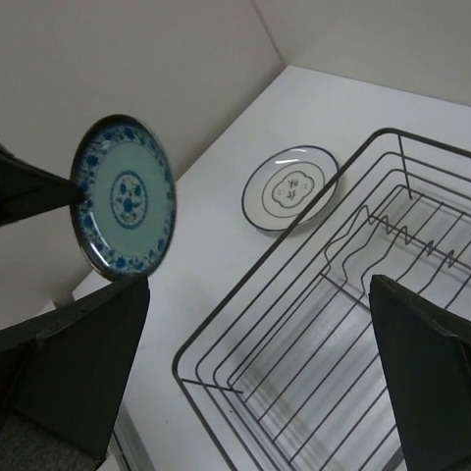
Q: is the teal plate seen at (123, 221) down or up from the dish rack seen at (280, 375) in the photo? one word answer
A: Up
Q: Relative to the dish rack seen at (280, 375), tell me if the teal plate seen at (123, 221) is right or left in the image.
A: Left
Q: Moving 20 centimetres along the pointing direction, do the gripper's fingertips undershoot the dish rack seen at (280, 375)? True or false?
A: False
